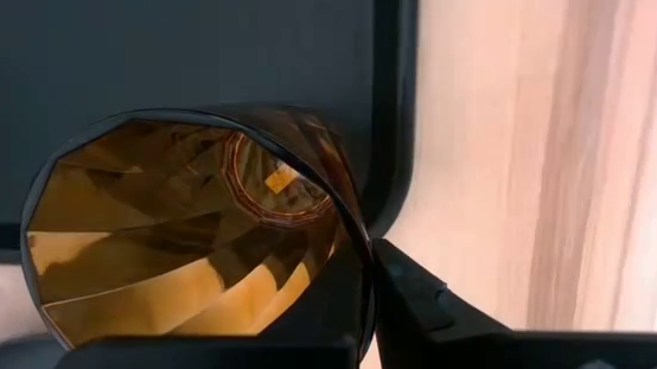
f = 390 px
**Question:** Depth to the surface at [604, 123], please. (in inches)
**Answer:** Roughly 7.8 in

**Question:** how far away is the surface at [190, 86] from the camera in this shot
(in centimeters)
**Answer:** Roughly 21.4 cm

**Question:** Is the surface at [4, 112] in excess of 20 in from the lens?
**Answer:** Nope

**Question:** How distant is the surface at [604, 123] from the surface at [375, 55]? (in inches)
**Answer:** Roughly 4.9 in

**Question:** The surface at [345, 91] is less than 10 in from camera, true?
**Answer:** Yep

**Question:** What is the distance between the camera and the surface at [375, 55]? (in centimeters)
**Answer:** Roughly 19.8 cm

